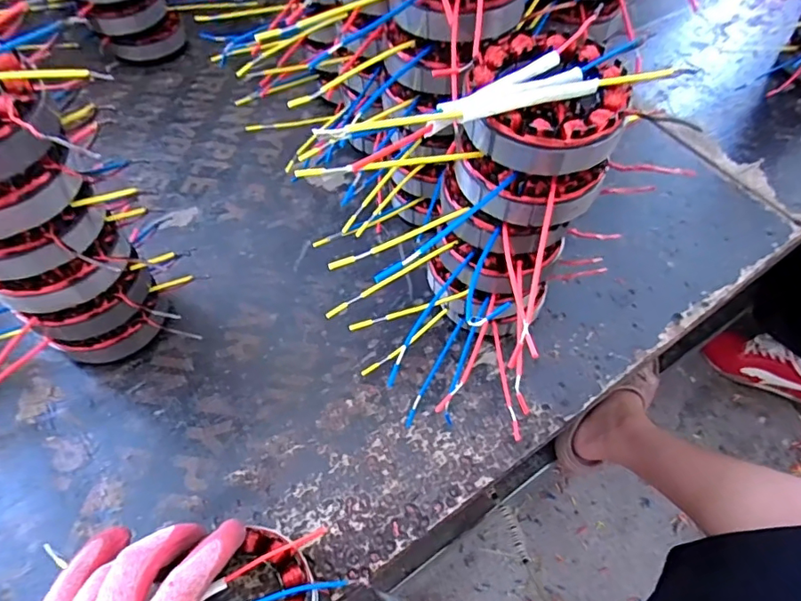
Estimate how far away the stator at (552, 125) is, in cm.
27.3
